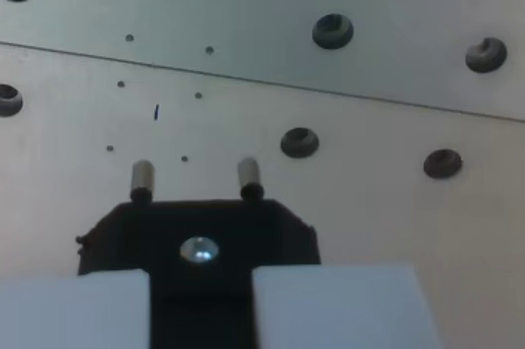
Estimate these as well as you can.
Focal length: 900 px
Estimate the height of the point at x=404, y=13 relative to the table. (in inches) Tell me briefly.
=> Measured up from the table, the point at x=404, y=13 is at 0.0 inches.
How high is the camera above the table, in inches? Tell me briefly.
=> The camera is 13.9 inches above the table.
